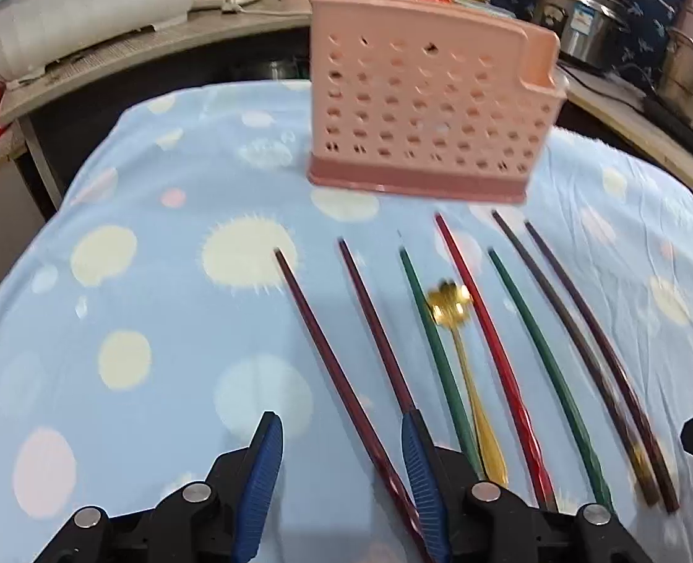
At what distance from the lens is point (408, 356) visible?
0.653 ft

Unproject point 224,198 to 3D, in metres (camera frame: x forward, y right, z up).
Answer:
(0.272, -0.090, 0.063)

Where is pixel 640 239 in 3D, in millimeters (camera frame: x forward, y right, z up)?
(289, 286, 50)

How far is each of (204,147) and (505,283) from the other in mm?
272

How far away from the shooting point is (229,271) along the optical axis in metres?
0.227

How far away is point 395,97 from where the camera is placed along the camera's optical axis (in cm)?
23.6

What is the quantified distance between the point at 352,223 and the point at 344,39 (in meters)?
0.127

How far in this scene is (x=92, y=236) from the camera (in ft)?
0.780

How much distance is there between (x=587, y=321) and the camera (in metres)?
0.223

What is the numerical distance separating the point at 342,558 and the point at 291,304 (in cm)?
13.7

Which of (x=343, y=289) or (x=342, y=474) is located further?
(x=343, y=289)

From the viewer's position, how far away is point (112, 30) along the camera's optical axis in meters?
0.436

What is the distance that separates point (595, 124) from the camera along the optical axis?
0.539 m

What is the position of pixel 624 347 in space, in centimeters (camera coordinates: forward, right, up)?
(21.1, 19.4, -4.0)

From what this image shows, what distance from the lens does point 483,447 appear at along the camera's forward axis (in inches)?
6.48

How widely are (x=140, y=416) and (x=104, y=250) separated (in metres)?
0.132

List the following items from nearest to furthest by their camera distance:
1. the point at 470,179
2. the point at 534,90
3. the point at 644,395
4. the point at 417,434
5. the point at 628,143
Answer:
the point at 417,434, the point at 644,395, the point at 534,90, the point at 470,179, the point at 628,143

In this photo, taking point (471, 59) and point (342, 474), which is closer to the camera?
point (342, 474)

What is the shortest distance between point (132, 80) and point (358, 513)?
628mm

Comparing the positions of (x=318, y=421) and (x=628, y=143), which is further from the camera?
(x=628, y=143)

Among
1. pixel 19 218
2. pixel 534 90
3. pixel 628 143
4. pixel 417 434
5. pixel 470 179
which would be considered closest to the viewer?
pixel 417 434

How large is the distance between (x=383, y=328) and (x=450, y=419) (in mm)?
62

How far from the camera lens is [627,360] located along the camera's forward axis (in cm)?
20.5
